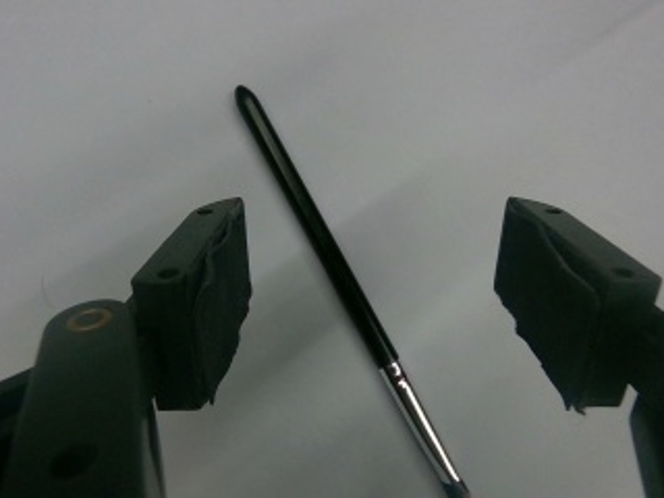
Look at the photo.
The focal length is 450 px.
Find the depth of the thin black brush at column 341, row 281.
Approximately 14.7cm
